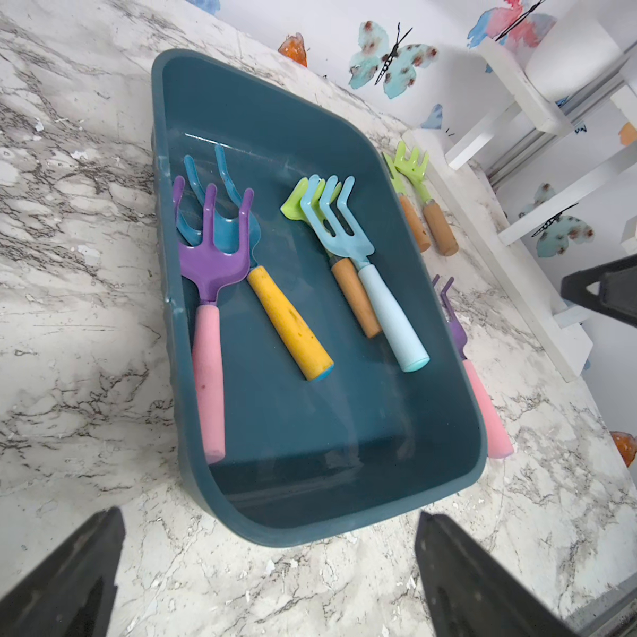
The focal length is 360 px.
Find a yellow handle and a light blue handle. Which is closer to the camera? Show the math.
Yellow handle: at (313, 361), depth ≈ 28.4 cm
Light blue handle: at (398, 330), depth ≈ 32.5 cm
Compare the depths: 28.4 < 32.5
Closer to the camera: yellow handle
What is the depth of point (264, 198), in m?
0.371
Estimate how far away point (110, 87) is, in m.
0.336
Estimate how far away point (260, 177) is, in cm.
38.1
